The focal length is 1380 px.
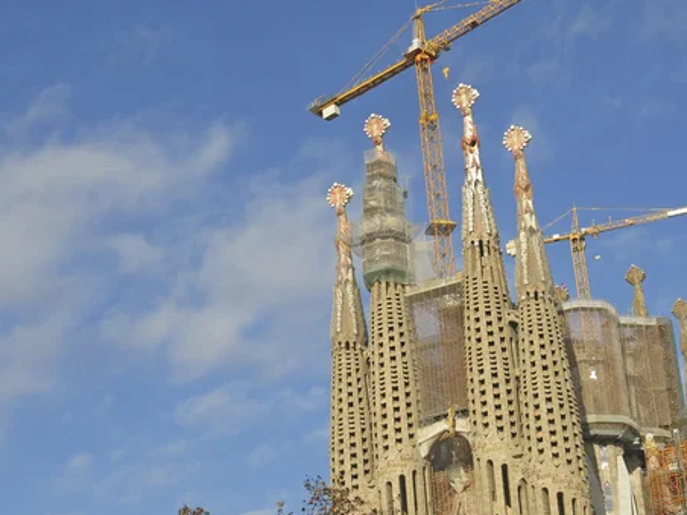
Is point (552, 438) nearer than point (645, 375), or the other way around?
point (552, 438)

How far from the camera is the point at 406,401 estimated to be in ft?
207

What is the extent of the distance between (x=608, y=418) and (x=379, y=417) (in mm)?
11387

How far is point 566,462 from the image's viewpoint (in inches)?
2306

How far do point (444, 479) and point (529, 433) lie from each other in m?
5.84

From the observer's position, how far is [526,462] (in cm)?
5926

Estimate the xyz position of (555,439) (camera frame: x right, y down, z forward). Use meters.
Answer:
(9.03, 7.77, 58.95)

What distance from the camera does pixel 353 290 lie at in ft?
224

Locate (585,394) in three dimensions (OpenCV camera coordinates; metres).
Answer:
(11.69, 6.60, 66.79)

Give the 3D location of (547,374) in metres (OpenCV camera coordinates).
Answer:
(8.92, 5.11, 60.38)

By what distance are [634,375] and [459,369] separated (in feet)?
35.5

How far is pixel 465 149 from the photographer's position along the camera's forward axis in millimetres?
67614

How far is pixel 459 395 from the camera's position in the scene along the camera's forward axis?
64.9 metres

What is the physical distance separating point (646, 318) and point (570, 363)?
722 cm

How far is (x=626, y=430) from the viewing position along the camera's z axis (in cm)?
6671

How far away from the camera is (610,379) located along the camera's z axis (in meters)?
67.3

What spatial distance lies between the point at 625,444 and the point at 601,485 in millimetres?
3165

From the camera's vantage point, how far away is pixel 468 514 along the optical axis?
6220 centimetres

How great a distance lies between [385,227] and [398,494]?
1342cm
